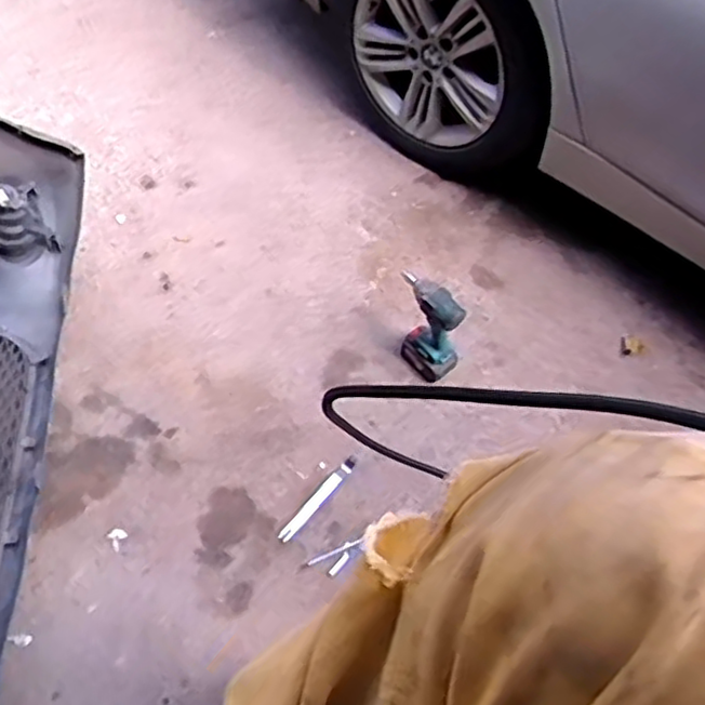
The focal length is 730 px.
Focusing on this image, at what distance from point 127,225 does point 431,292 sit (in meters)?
0.965

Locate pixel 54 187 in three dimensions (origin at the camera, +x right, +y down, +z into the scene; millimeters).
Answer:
(-749, -414, 1832)

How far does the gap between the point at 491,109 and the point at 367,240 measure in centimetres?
48.2

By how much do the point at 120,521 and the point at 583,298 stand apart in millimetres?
1257

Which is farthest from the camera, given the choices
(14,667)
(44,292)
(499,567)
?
(44,292)

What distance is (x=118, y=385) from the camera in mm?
1766

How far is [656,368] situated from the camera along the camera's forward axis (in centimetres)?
177.2

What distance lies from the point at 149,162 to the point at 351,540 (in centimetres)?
129.1

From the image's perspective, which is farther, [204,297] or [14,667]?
[204,297]

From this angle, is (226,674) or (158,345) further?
(158,345)

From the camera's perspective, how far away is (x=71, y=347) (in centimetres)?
187.5

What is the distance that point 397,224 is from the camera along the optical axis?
2.123 metres

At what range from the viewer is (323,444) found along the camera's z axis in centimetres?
167.2

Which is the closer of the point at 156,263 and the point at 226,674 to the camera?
the point at 226,674

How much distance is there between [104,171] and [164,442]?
913 mm

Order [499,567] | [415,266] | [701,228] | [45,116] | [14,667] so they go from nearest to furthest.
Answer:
[499,567] → [14,667] → [701,228] → [415,266] → [45,116]

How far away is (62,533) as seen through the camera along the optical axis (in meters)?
1.575

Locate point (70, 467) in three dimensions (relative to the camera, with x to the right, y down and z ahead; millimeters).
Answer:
(-641, 262, 1659)

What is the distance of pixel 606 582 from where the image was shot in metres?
0.191

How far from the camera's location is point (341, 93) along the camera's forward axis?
230.4cm

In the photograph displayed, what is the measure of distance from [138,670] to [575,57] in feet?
5.268

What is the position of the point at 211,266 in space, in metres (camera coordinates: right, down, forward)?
(-0.382, -0.233, 1.973)

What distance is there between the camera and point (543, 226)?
82.24 inches
